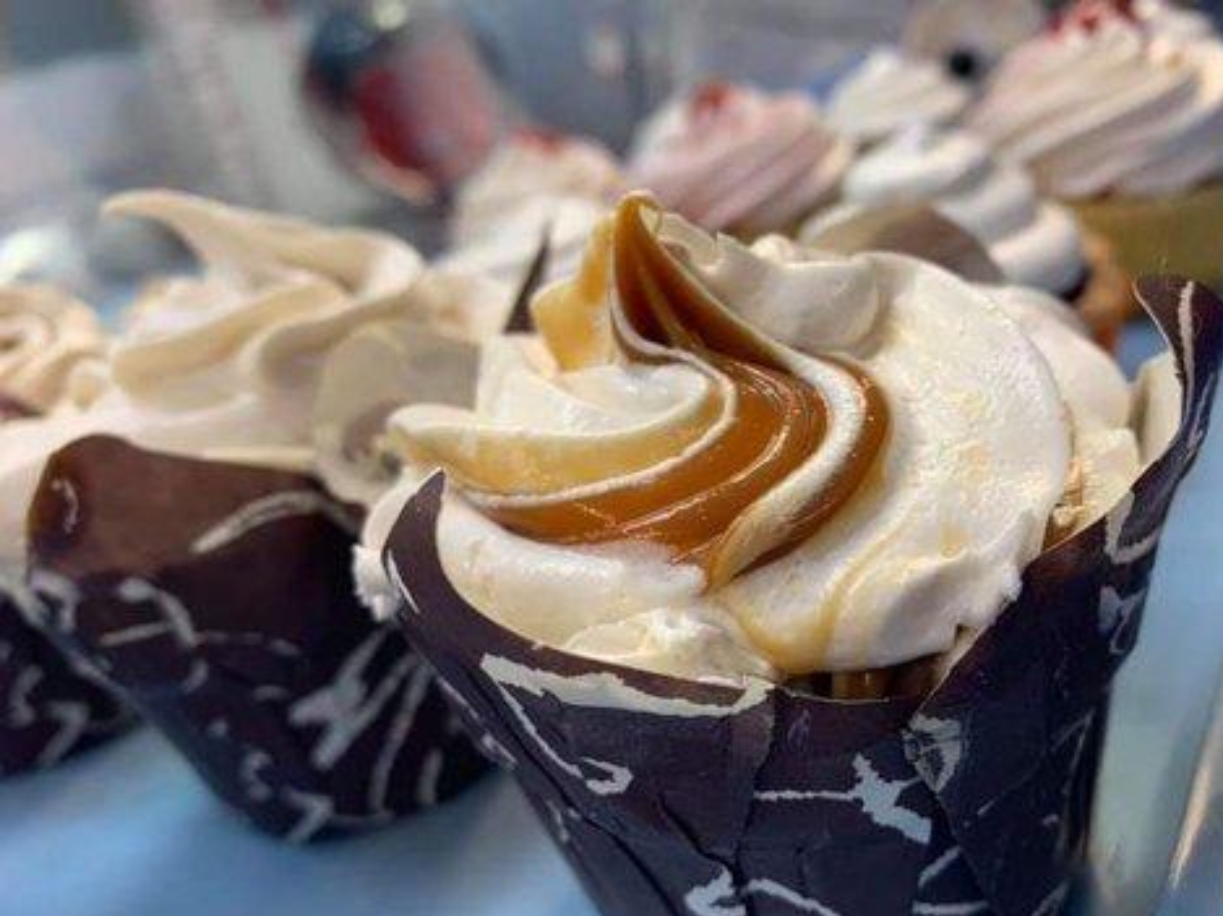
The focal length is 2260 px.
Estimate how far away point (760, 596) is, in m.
0.250
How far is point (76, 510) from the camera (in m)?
0.297
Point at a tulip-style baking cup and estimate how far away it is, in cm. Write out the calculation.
Location: (830, 789)
Endpoints: (564, 852), (1119, 664)
Size in pixels = sqrt((1119 - 564)^2 + (852 - 664)^2) = 586 px
True size ≈ 6.6 cm
Depth = focal length * true size / size in pixels = 2260 * 6.6 / 586 = 25.5 cm
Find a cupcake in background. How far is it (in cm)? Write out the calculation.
Location: (979, 212)
Endpoints: (851, 165), (1127, 288)
Size in pixels = sqrt((1127 - 851)^2 + (288 - 165)^2) = 302 px
True size ≈ 5.5 cm
Depth = focal length * true size / size in pixels = 2260 * 5.5 / 302 = 41.2 cm
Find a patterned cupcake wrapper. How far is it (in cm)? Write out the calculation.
Location: (243, 635)
Endpoints: (50, 463), (431, 802)
Size in pixels = sqrt((431 - 50)^2 + (802 - 463)^2) = 510 px
True size ≈ 7.2 cm
Depth = focal length * true size / size in pixels = 2260 * 7.2 / 510 = 31.9 cm
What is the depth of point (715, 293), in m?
0.275
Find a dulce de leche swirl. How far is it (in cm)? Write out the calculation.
Location: (689, 463)
Endpoints: (413, 426), (877, 452)
Size in pixels = sqrt((877 - 413)^2 + (452 - 426)^2) = 465 px
True size ≈ 5.4 cm
Depth = focal length * true size / size in pixels = 2260 * 5.4 / 465 = 26.2 cm
